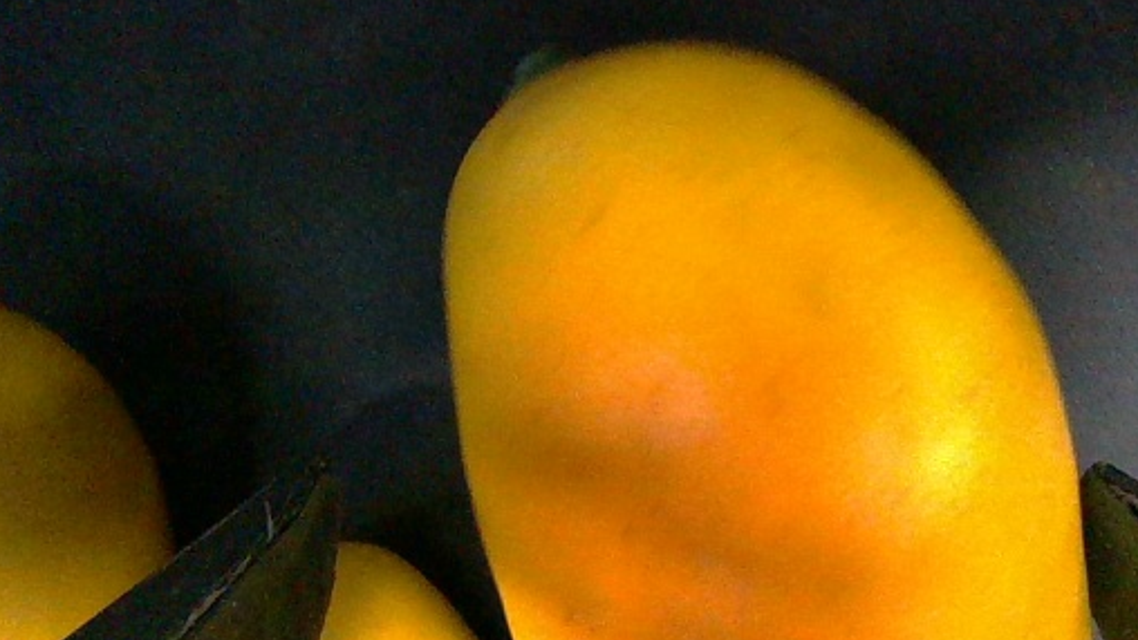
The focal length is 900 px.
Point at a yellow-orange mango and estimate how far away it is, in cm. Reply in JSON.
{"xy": [767, 462], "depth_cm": 7.4}
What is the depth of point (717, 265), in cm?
7.5
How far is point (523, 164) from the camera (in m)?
0.08
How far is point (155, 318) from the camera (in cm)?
15.3
